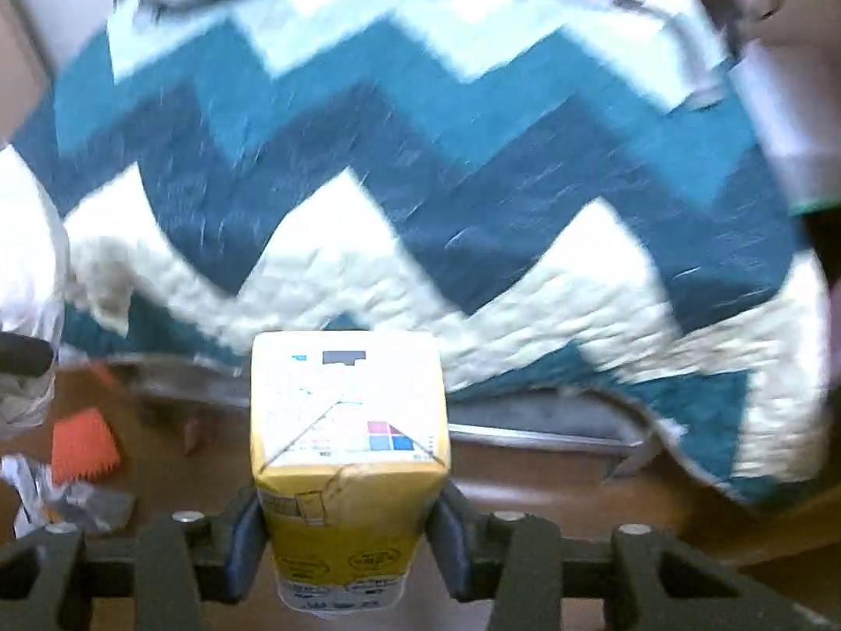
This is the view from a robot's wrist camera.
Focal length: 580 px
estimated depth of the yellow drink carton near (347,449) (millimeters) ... 111
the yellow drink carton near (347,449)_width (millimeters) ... 38
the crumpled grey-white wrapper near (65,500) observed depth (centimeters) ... 61.7
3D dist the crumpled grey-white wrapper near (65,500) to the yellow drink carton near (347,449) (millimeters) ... 629
